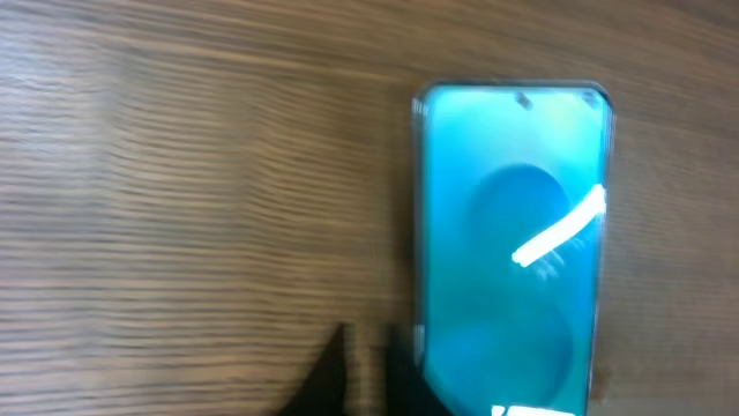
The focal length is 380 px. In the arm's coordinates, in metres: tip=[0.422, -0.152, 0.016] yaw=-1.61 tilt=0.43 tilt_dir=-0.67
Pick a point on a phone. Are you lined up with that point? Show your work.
Phone: pixel (514, 136)
Going straight down, the gripper lands at: (345, 303)
Offset right in the picture ~ 0.053 m
Offset up in the picture ~ 0.054 m
Picture right, in the arm's axes = (cos(yaw), sin(yaw)) = (cos(-1.61), sin(-1.61)) = (-0.039, -0.999)
Picture up, in the arm's axes = (-sin(yaw), cos(yaw)) = (0.999, -0.039)
Move = offset right * picture right + offset up * picture up = 0.053 * (-0.039, -0.999) + 0.054 * (0.999, -0.039) = (0.052, -0.055) m
Target = tip + move = (0.422, -0.152) + (0.052, -0.055) = (0.474, -0.207) m
Length of the move = sqrt(0.052**2 + (-0.055)**2) = 0.076 m
Lined up (within 0.02 m)? 0.076 >= 0.02, so no
